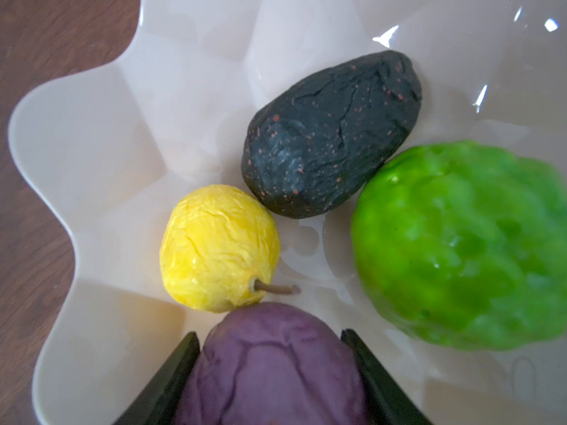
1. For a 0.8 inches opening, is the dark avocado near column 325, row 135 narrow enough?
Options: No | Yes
No
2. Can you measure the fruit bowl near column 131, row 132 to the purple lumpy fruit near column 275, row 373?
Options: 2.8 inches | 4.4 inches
4.4 inches
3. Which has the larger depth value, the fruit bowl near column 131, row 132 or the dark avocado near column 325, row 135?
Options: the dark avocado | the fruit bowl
the fruit bowl
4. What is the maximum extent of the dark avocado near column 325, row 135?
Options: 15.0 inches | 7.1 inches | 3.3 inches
3.3 inches
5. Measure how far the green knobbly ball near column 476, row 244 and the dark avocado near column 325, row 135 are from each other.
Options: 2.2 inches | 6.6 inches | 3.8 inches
2.2 inches
